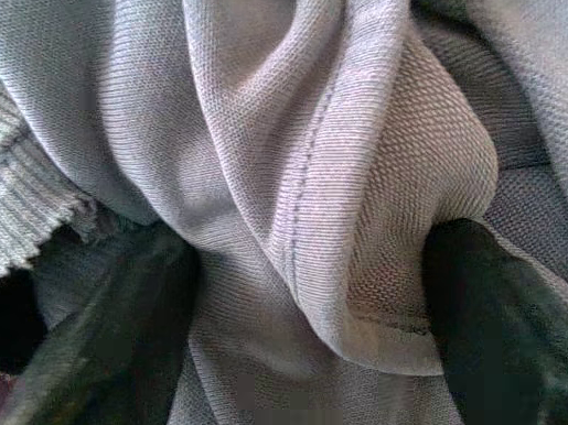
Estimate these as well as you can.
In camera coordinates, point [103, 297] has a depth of 2.6 inches.
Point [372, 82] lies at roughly 2.6 inches from the camera.
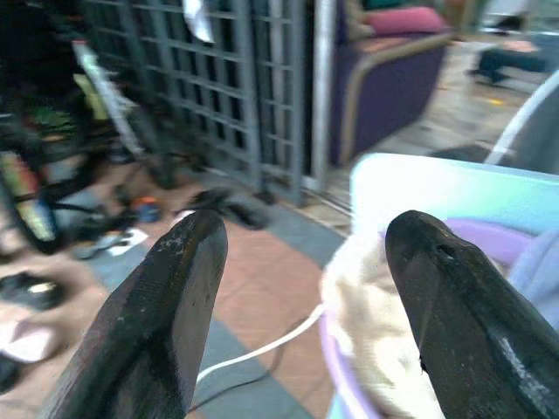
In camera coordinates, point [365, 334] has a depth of 12.0 inches.
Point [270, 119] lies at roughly 50.2 inches from the camera.
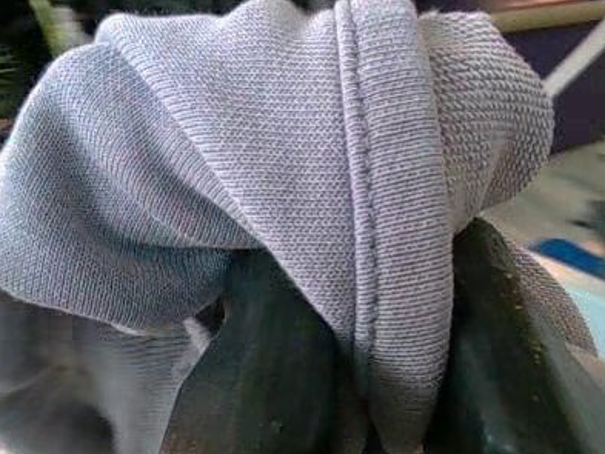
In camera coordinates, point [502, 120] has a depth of 2.9 inches.
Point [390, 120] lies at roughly 2.5 inches from the camera.
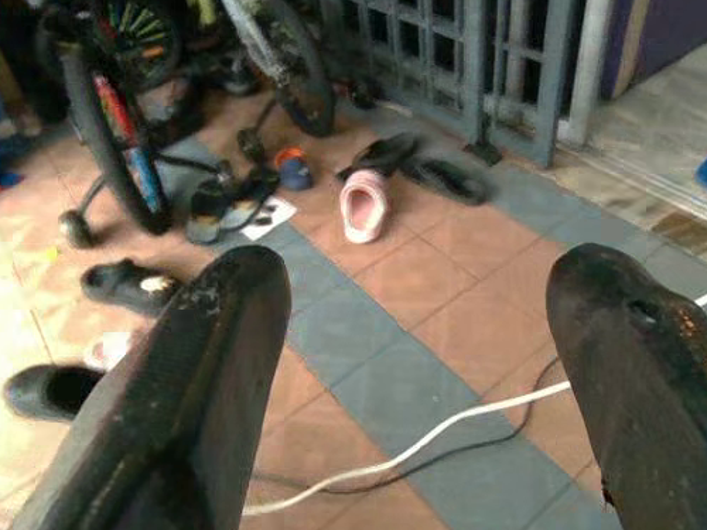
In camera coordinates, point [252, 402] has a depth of 3.2 inches.
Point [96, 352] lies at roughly 41.7 inches from the camera.
